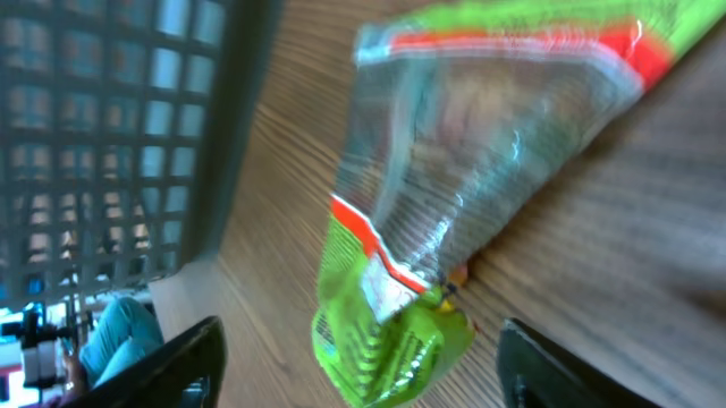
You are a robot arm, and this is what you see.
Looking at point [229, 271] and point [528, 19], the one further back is point [229, 271].
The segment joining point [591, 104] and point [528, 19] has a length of 3 cm.
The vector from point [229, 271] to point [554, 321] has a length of 31 cm.
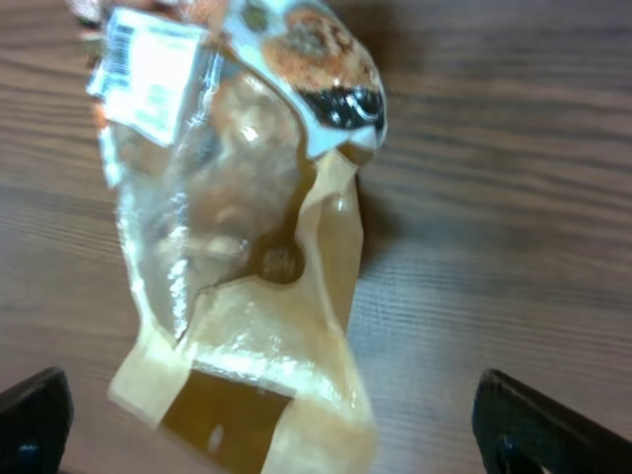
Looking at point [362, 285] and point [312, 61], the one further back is point [362, 285].
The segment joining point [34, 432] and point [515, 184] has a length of 16 cm.
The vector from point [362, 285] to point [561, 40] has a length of 12 cm.
